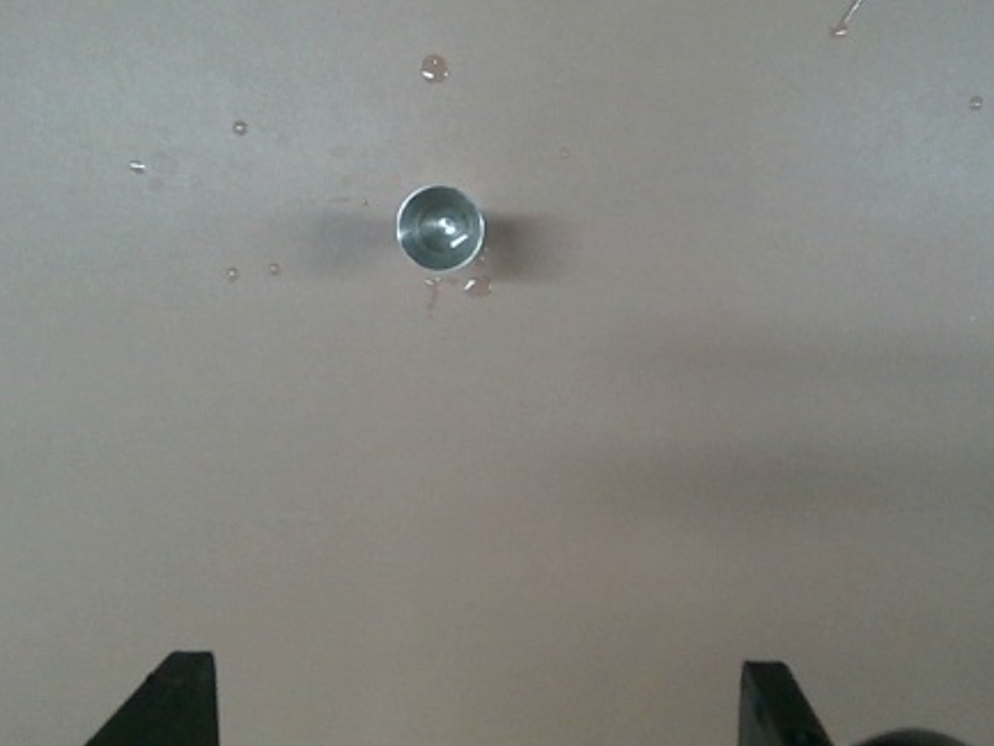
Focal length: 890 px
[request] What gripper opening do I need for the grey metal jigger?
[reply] Something like 1.9 in.
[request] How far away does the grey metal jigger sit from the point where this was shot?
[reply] About 19.5 in.
